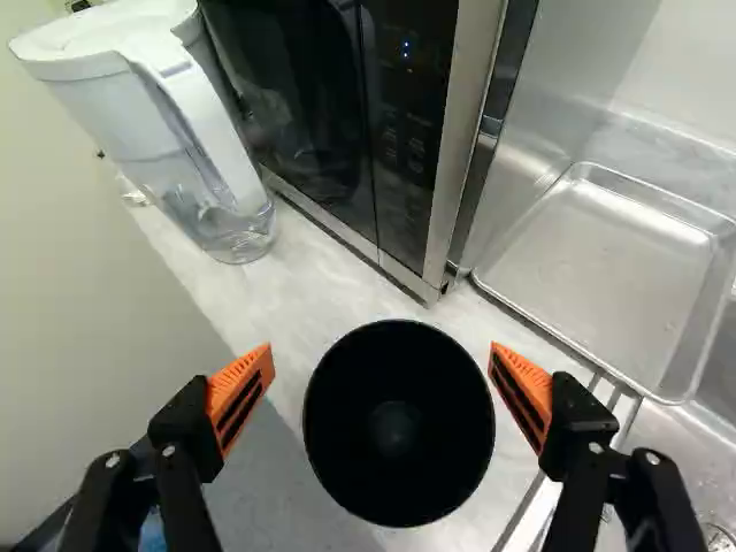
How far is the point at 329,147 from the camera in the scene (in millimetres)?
262

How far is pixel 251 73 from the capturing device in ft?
0.917

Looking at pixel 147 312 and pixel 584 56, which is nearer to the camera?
pixel 584 56

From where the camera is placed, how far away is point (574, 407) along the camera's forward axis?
0.112 meters

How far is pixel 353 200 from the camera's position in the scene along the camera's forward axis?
0.293 m

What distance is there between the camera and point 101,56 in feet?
0.578

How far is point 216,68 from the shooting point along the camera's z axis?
24.6 centimetres

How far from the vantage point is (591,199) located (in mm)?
432

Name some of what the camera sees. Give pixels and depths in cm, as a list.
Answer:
- microwave (378, 125): 19.6 cm
- metal tray (610, 270): 35.7 cm

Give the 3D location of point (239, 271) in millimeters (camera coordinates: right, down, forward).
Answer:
(-203, -23, 397)

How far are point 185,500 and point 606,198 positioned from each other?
583 mm

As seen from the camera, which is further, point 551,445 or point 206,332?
point 206,332

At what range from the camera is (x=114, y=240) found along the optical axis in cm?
46.7

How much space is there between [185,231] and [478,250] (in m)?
0.359

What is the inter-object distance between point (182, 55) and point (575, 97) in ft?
1.029

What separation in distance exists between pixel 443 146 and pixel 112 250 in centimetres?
57.5

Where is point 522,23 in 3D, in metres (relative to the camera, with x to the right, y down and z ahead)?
(0.064, -0.118, 0.118)

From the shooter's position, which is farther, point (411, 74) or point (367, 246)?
point (367, 246)
